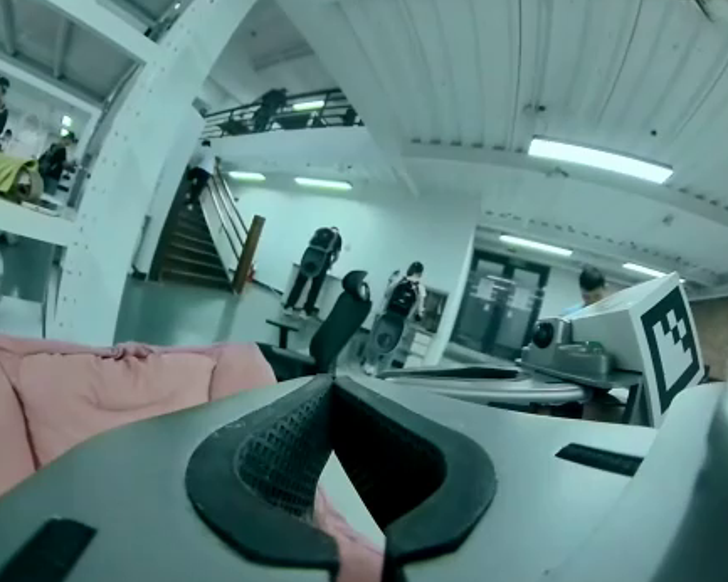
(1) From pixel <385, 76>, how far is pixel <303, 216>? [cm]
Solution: ~287.6 centimetres
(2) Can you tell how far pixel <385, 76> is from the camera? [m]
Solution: ~1.786 metres
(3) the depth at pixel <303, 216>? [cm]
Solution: ~428.5 centimetres
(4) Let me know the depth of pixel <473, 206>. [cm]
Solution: ~366.6 centimetres
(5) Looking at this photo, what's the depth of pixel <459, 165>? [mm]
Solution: ~2804 millimetres
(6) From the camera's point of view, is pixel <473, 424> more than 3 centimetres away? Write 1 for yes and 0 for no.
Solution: 1
